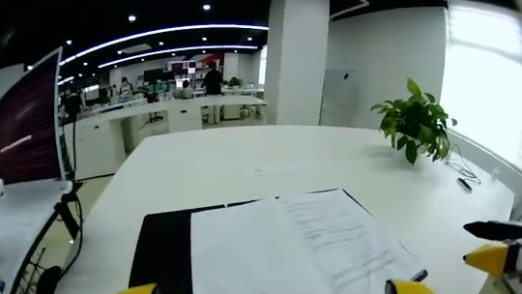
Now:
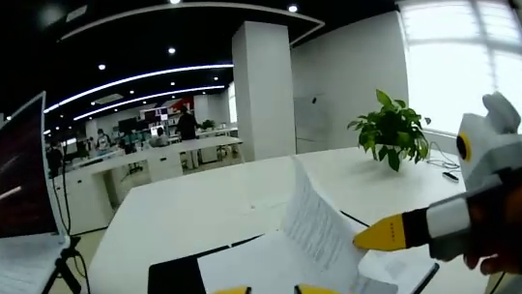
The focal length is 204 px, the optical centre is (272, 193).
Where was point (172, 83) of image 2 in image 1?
[204, 38]
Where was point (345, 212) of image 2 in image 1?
[350, 194]
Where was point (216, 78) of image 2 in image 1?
[249, 39]
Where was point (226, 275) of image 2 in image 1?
[214, 234]
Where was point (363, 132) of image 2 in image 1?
[387, 118]
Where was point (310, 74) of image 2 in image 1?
[346, 50]
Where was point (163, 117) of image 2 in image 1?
[191, 70]
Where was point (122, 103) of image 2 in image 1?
[149, 54]
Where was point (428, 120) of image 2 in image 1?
[454, 121]
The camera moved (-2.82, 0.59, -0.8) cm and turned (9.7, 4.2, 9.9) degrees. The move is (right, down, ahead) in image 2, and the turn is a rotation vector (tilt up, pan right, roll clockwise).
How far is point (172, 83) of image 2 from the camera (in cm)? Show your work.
Same point in image 1: (204, 38)
Lens distortion: too large to triangulate
Depth by eye ≈ 530.5 cm
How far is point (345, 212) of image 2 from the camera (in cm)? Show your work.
Same point in image 1: (350, 194)
Lens distortion: small
With the camera's turn undone = (350, 194) rotated by (-9.7, -4.2, -9.9) degrees = (336, 216)
Disparity in x = 336 - 345 = -9 px, too small to triangulate
Depth by eye ≈ 52.5 cm
